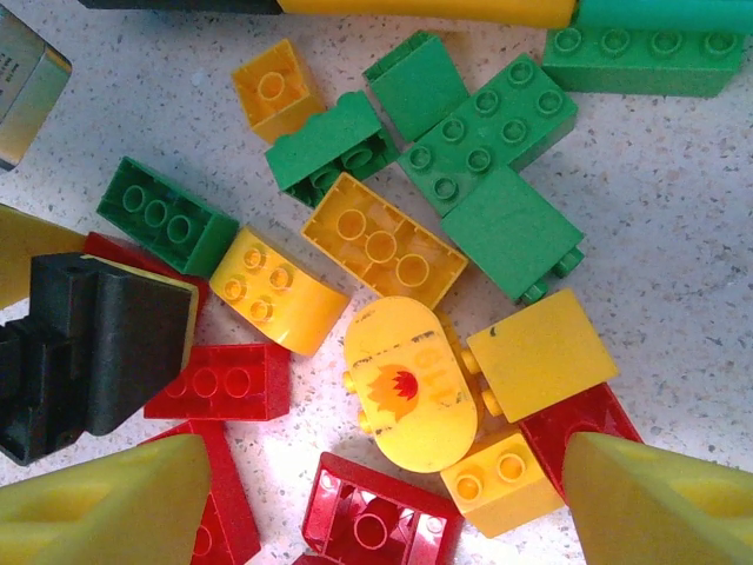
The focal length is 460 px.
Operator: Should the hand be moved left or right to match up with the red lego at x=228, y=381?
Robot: left
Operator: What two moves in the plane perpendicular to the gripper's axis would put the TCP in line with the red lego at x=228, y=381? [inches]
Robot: left: 2.6 in / down: 2.0 in
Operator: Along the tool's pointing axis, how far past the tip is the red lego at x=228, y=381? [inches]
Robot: 3.5 in
